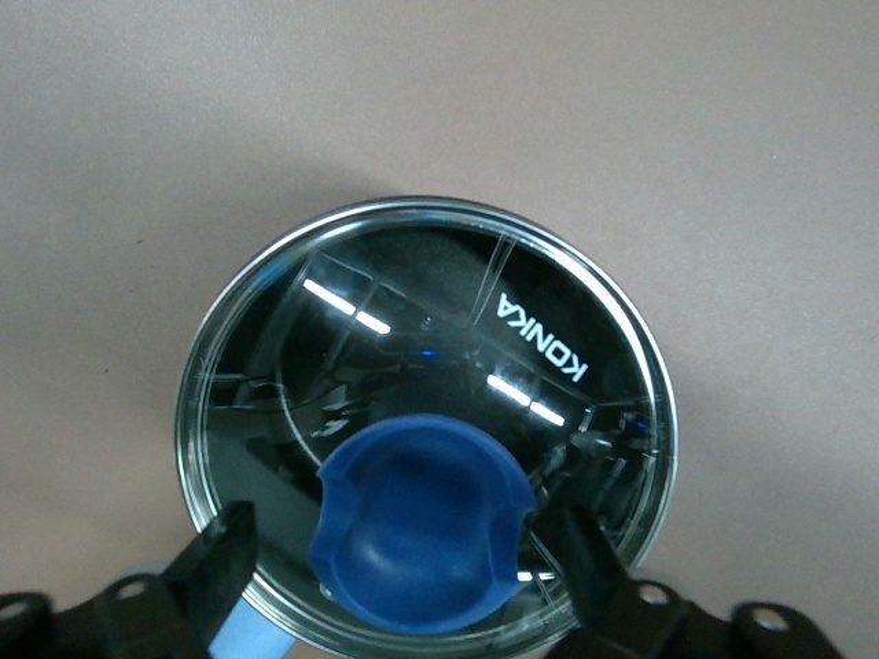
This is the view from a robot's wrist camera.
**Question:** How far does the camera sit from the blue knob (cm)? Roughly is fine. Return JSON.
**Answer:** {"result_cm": 15}

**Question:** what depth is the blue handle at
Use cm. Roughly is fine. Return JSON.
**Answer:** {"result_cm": 20}

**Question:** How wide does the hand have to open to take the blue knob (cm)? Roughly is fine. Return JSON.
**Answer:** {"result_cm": 6}

